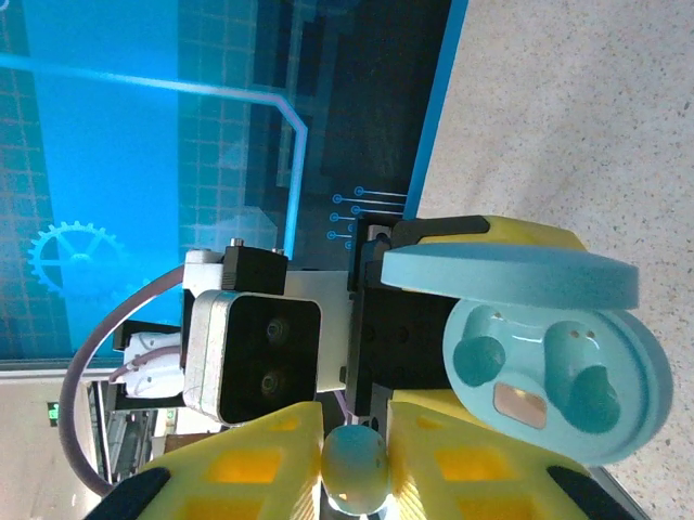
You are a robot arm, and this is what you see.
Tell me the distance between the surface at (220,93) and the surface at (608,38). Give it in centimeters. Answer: 52.4 centimeters
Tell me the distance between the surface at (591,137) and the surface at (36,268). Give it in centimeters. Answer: 82.8 centimeters
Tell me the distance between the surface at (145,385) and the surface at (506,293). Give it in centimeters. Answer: 40.3 centimeters
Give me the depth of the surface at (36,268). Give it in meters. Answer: Estimated at 0.709 meters.
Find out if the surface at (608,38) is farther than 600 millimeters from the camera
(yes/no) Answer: no
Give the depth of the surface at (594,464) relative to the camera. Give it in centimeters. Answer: About 9.5 centimeters from the camera.
